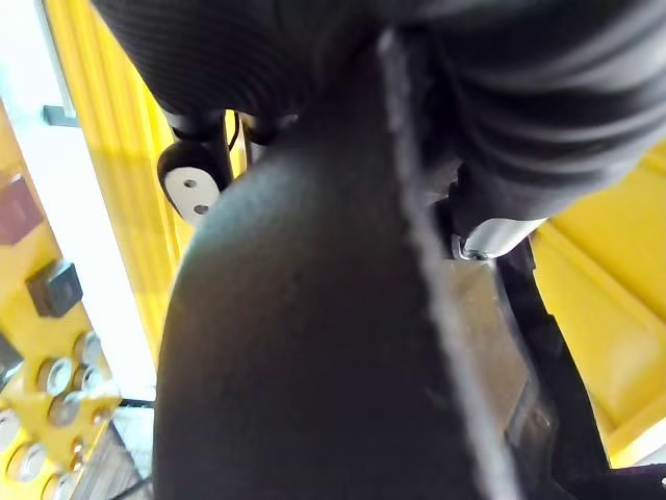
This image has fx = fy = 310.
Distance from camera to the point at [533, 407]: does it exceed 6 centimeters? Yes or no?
Yes.
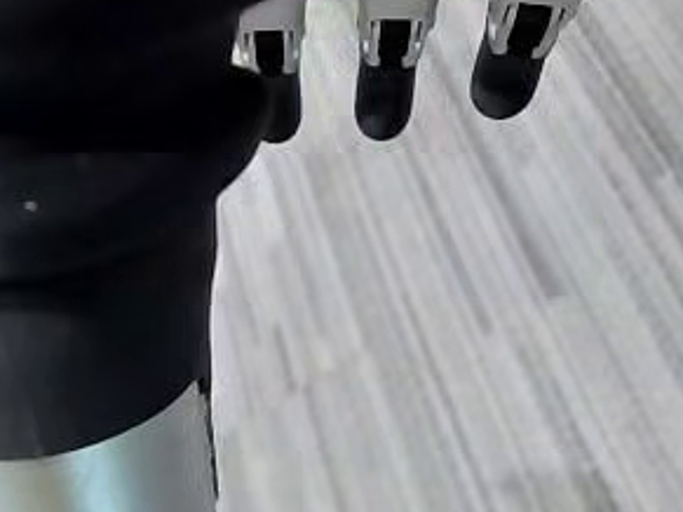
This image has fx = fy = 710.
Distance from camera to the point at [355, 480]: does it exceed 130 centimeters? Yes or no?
No.
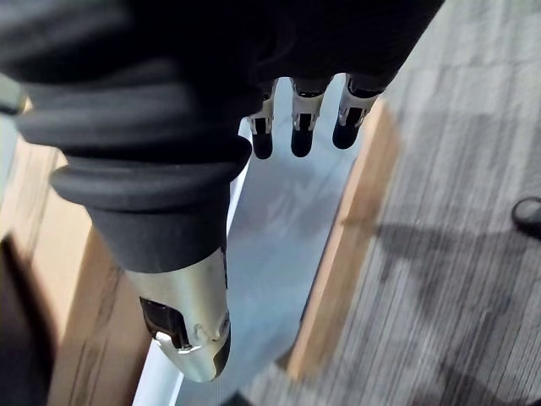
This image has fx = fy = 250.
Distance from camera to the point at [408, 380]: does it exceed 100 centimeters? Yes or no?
No.
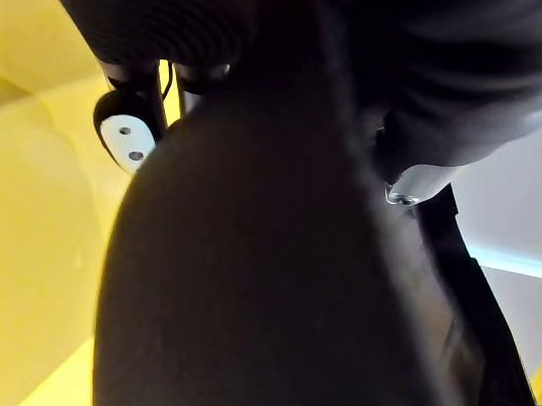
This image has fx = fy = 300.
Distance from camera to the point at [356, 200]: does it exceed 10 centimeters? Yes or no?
No.
